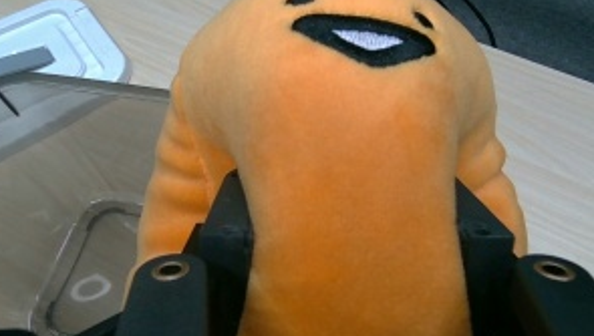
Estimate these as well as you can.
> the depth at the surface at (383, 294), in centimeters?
~7.2 centimeters
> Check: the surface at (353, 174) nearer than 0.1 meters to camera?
Yes
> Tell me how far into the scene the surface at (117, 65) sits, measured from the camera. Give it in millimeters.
~432 millimeters
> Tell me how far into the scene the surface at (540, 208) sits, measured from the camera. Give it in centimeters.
~35.5 centimeters
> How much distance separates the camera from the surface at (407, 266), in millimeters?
~72 millimeters
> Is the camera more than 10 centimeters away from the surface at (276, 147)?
No
